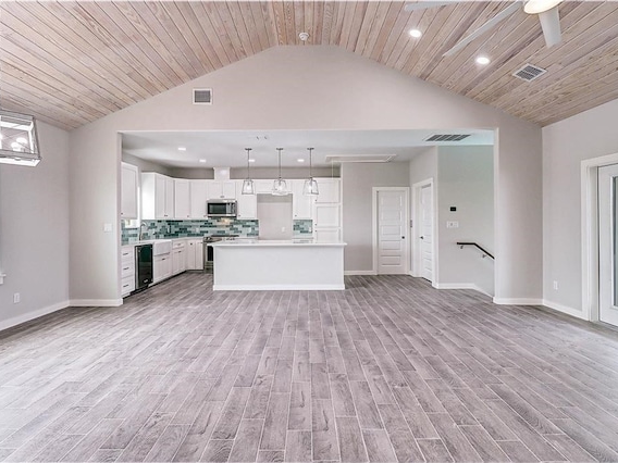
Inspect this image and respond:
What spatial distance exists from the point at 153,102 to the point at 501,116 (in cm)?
507

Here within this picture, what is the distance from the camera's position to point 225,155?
7555 mm

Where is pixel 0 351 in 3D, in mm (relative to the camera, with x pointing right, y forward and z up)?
(-2993, 3410, -1167)

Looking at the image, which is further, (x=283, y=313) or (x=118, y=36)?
(x=283, y=313)

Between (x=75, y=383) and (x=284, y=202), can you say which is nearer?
(x=75, y=383)

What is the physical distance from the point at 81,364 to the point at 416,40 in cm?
487

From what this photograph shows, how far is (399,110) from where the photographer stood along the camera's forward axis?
505cm

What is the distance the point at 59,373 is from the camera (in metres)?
2.93

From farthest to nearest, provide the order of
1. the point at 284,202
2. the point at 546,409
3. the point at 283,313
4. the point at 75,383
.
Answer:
the point at 284,202 > the point at 283,313 > the point at 75,383 > the point at 546,409

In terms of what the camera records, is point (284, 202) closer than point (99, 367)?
No

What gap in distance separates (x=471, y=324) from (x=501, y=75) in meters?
3.02

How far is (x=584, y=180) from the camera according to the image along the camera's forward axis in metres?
4.45

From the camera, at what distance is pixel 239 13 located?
4.00 m

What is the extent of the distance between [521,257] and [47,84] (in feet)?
21.5

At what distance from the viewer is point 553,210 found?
5.02 m

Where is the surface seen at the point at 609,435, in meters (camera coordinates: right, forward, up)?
(1.75, 2.04, -1.18)

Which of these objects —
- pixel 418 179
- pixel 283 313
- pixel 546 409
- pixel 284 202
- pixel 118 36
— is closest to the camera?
pixel 546 409

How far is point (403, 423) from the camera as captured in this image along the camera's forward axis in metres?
2.18

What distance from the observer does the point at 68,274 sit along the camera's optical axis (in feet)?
17.3

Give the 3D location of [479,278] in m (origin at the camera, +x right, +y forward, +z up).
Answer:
(3.21, 6.63, -0.89)

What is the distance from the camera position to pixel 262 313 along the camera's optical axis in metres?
4.84

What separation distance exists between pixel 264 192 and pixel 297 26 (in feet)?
14.8

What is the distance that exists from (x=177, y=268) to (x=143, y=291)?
6.41 ft
